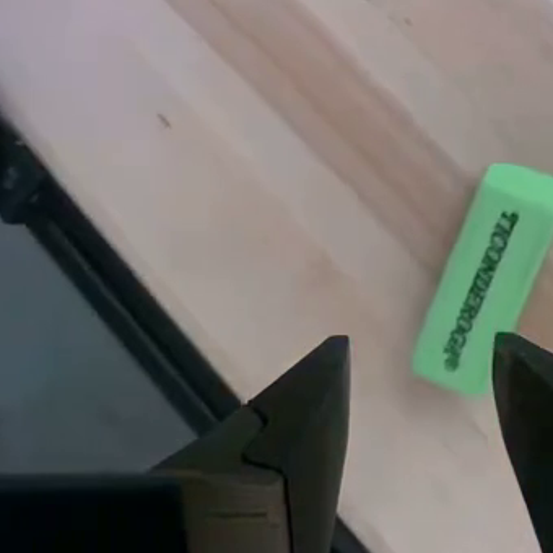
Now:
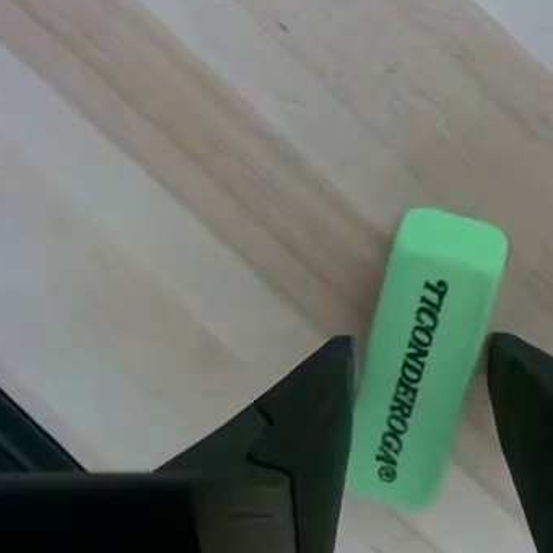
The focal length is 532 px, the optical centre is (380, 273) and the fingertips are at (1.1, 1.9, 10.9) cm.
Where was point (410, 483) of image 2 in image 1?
[469, 373]
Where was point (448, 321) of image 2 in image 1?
[515, 245]
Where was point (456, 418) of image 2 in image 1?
[515, 322]
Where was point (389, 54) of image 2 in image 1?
[490, 45]
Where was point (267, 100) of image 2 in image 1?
[391, 77]
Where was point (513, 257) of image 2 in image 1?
out of view
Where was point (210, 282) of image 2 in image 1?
[328, 212]
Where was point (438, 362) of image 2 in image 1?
[504, 276]
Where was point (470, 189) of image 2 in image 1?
[543, 151]
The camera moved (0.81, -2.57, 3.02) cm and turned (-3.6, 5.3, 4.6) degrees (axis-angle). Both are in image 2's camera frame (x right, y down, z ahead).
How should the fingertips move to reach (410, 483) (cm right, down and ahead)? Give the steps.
Same point in image 1: (469, 373)
Lens distortion: small
Without the rotation = (469, 373) rotated by (3.6, -5.3, -4.6) degrees = (425, 332)
Shift in y = 332 - 483 = -151 px
Pixels from centre = 332 - 273 = 59 px
Depth = (focal length · move down - pixels from centre · move ahead) / shift = (532 · (-2.57) - 59 · 3.02) / (-151) = (-1367.24 - 178.18) / (-151) = -1545.42 / (-151) = 10.2 cm
Right of the camera = (x - centre x) · depth / focal length = (410 - 380) · 10.2 / 532 = 0.6 cm
Down from the camera = (y - centre y) · depth / focal length = (483 - 273) · 10.2 / 532 = 4.0 cm
Offset = (right, down, depth) - fingertips = (0.6, 4.0, 10.2) - (1.1, 1.9, 10.9) = (-0.5, 2.1, -0.7) cm
Is that point where the fingertips would close? no
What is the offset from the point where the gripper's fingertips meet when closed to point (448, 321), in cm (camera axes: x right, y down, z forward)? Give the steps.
Same point in image 1: (515, 245)
Lens distortion: small
Without the rotation = (515, 245) rotated by (3.6, -5.3, -4.6) degrees = (460, 204)
Shift in y = 204 - 321 = -117 px
Pixels from centre = 204 - 273 = -69 px
Depth = (focal length · move down - pixels from centre · move ahead) / shift = (532 · (-2.57) - (-69) · 3.02) / (-117) = (-1367.24 - (-208.38)) / (-117) = -1158.86 / (-117) = 9.9 cm
Right of the camera = (x - centre x) · depth / focal length = (448 - 380) · 9.9 / 532 = 1.3 cm
Down from the camera = (y - centre y) · depth / focal length = (321 - 273) · 9.9 / 532 = 0.9 cm
Offset = (right, down, depth) - fingertips = (1.3, 0.9, 9.9) - (1.1, 1.9, 10.9) = (0.2, -1.0, -1.0) cm
Is that point where the fingertips would close? maybe
